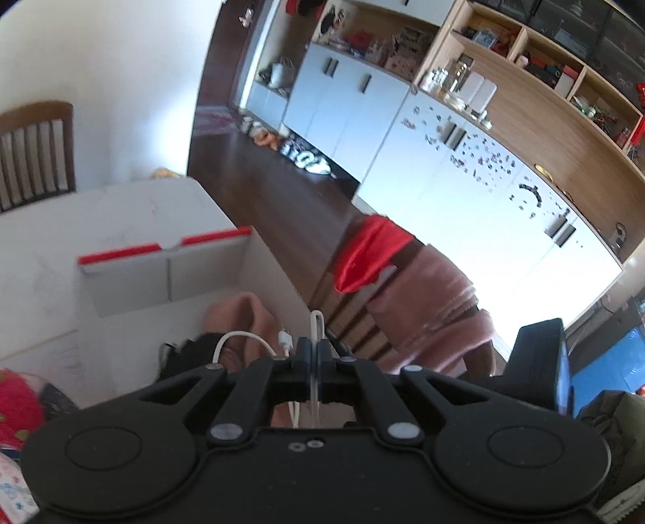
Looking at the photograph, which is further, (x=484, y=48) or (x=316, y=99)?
(x=316, y=99)

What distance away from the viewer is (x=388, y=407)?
6.9 centimetres

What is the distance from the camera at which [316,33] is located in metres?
1.828

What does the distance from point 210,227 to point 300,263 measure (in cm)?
111.7

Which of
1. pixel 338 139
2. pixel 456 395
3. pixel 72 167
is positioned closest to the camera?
pixel 456 395

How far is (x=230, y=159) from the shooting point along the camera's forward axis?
2.048 meters

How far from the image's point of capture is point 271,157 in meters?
2.269

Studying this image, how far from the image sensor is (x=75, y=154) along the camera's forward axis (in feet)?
2.660

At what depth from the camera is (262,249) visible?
0.335 meters

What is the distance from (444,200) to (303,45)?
1.925 m

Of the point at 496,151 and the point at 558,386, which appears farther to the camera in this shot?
the point at 496,151

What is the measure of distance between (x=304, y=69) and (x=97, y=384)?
8.270 ft

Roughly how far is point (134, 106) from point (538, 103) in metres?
2.135

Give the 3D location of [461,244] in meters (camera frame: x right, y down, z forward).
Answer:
(0.864, -0.184, 1.659)

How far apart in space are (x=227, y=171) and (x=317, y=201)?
2.186 ft

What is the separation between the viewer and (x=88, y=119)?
0.760 metres

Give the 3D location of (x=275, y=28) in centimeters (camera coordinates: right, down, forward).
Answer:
(-39.5, -229.8, 208.3)

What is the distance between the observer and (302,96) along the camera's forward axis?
2.129m

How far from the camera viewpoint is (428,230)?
5.873 feet

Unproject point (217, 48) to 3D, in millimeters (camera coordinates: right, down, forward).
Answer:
(-939, -2110, 2092)

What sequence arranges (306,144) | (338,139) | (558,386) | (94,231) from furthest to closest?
(306,144), (338,139), (94,231), (558,386)

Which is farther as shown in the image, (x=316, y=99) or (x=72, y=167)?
(x=316, y=99)

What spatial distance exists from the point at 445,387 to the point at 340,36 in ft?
8.886
